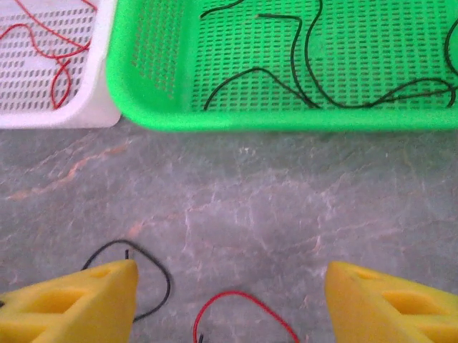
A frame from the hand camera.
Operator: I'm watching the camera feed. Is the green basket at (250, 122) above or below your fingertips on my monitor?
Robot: Above.
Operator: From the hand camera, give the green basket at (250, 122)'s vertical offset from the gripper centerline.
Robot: Up 0.012 m.
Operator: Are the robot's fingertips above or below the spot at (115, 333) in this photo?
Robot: Above.
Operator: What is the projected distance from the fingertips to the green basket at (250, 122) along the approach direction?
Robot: 0.135 m.
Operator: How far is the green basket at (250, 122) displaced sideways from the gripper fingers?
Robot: Right 0.014 m.
